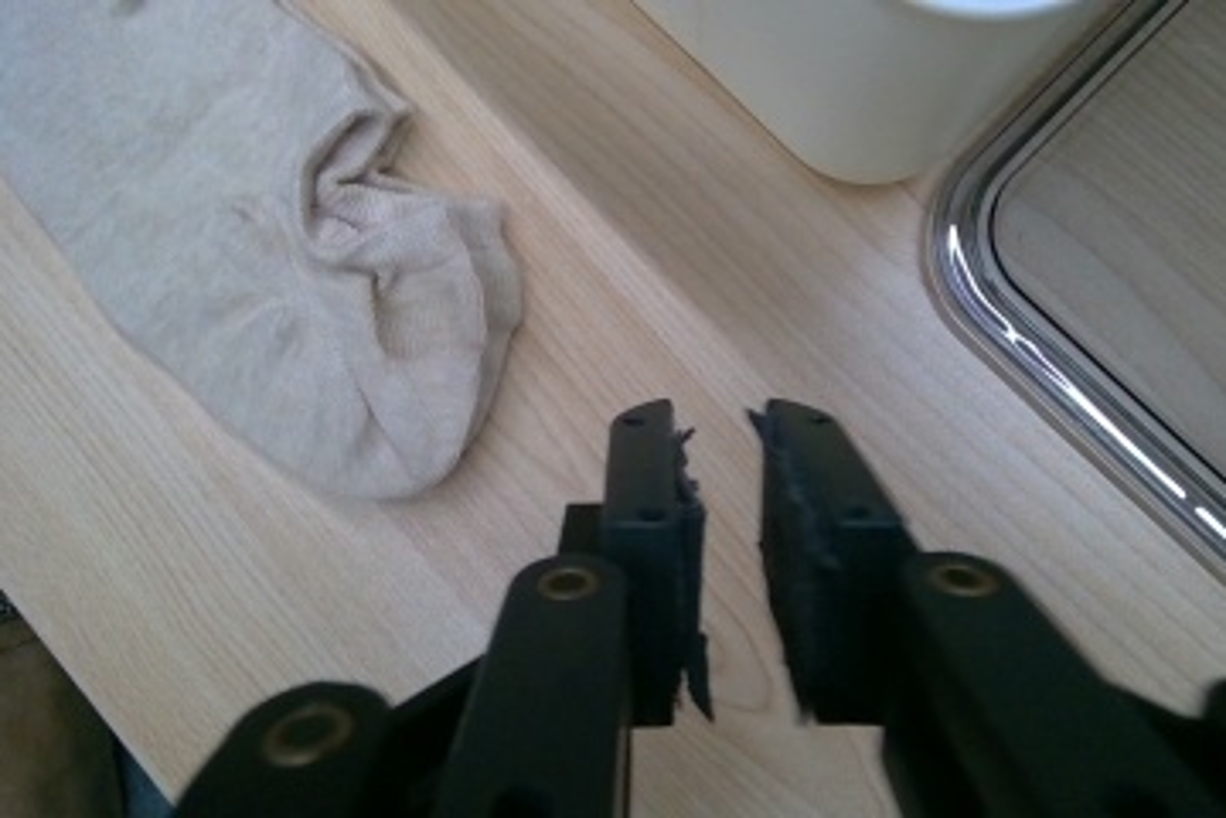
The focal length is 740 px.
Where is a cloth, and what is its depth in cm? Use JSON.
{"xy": [189, 127], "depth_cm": 19.1}
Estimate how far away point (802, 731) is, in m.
0.168
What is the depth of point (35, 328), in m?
0.187
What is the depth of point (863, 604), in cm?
7.3
